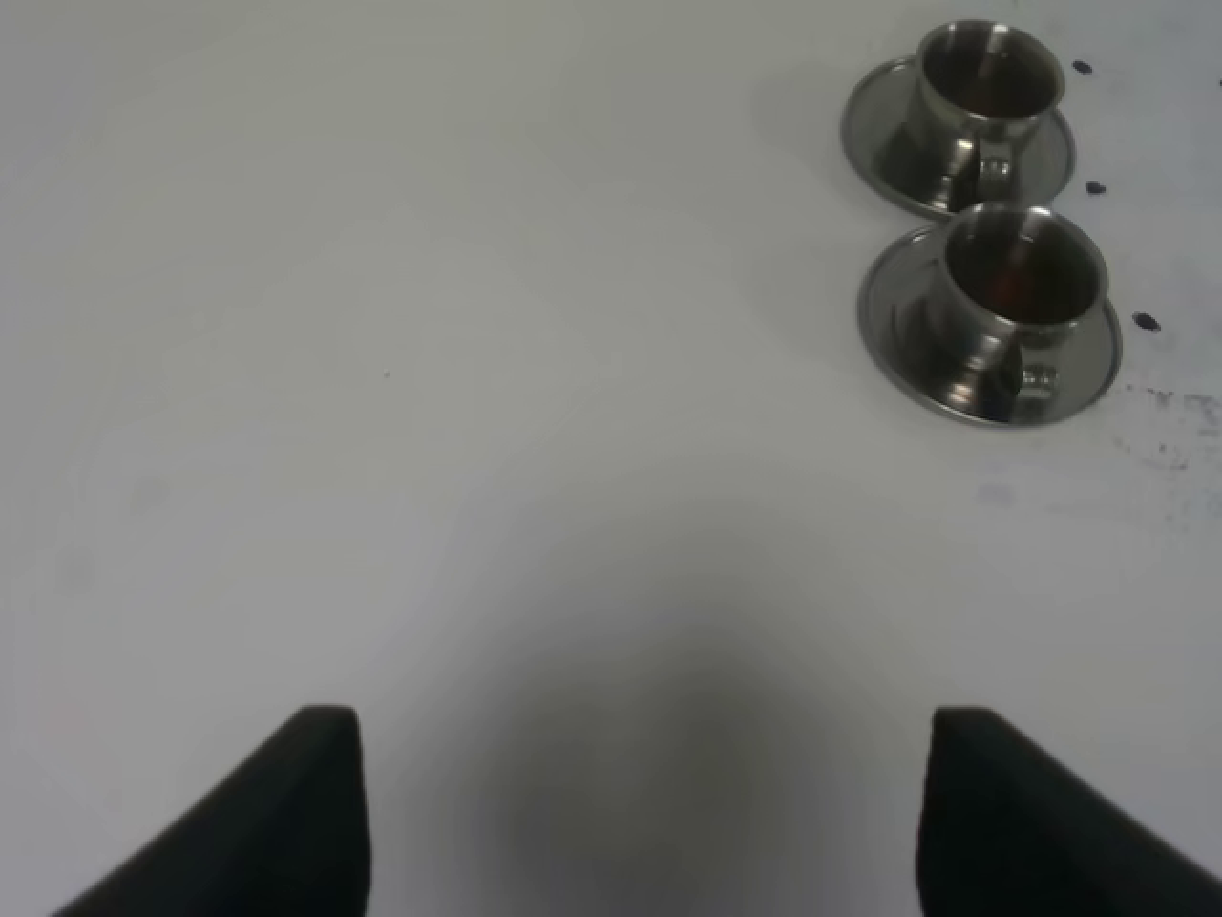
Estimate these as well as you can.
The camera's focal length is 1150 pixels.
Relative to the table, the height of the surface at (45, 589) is 0.0 cm.
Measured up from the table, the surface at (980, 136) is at 4.3 cm.
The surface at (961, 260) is 4.4 cm above the table.
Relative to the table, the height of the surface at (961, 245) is 4.6 cm.
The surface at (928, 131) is 3.4 cm above the table.
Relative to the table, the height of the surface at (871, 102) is 1.9 cm.
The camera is 36.6 cm above the table.
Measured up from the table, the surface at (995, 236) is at 4.8 cm.
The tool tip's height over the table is 24.8 cm.
